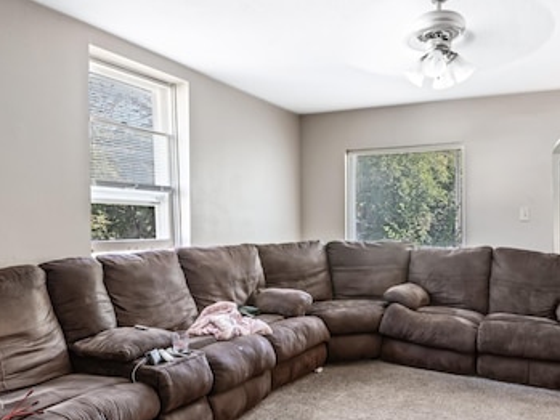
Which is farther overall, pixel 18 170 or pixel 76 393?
pixel 18 170

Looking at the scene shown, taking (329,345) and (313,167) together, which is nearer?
(329,345)

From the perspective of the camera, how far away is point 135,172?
3.70 meters

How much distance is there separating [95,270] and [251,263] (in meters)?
1.40

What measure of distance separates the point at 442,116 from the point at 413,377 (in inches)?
104

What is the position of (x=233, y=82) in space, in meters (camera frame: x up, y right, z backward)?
(1.12, -0.37, -4.29)

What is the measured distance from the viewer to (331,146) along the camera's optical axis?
5190 mm

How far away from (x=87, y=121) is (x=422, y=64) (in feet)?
7.01

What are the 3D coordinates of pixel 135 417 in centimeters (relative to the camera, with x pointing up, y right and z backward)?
(-91, -60, -208)

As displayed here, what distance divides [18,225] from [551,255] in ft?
12.4

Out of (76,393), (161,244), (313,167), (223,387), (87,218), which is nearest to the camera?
(76,393)

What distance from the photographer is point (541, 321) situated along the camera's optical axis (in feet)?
10.1

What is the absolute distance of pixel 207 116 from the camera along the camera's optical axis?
13.6 ft

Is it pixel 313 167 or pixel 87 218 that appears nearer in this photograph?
pixel 87 218

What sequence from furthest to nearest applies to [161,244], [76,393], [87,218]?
[161,244]
[87,218]
[76,393]

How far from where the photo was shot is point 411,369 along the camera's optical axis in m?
3.42

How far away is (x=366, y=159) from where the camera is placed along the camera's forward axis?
16.5 feet

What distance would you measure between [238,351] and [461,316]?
1.84 m

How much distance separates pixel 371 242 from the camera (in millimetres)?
4519

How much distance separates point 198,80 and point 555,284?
3.43m

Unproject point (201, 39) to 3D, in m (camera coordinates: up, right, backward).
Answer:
(1.14, -0.49, -3.31)

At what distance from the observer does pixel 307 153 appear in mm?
5352

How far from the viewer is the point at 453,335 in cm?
323
